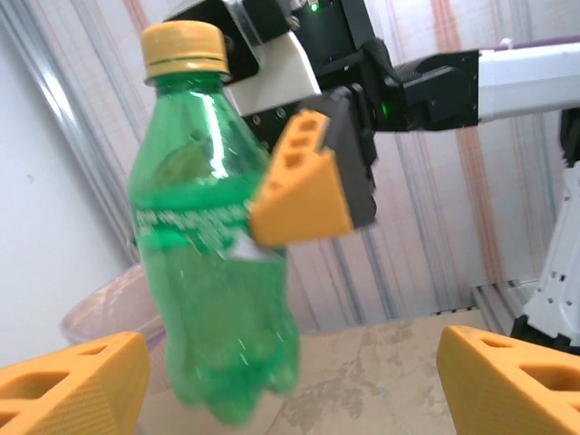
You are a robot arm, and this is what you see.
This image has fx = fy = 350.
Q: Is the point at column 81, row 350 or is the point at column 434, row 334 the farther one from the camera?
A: The point at column 434, row 334
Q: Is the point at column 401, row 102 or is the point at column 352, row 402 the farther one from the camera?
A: The point at column 352, row 402
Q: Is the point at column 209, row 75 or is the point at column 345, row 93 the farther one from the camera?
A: The point at column 345, row 93
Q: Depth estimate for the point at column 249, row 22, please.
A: 16.8 centimetres
